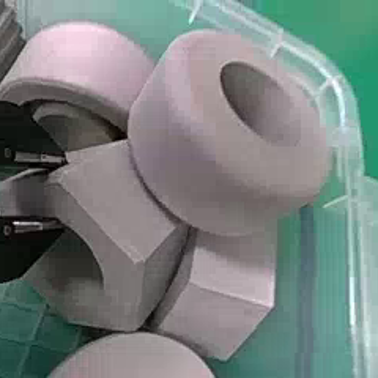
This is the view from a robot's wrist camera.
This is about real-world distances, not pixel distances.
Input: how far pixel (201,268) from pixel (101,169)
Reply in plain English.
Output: Measured point to point, pixel (201,268) and pixel (101,169) are 67 mm apart.
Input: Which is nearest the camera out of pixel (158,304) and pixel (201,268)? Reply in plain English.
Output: Between pixel (158,304) and pixel (201,268), the one closer to the camera is pixel (201,268).
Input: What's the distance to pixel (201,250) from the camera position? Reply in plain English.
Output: The estimated depth of pixel (201,250) from the camera is 170 mm.
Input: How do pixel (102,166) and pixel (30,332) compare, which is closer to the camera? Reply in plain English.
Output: Comparing pixel (102,166) and pixel (30,332), the smaller distance from the camera belongs to pixel (102,166).
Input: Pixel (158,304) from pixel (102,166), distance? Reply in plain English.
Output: Going straight from pixel (158,304) to pixel (102,166) covers 93 mm.
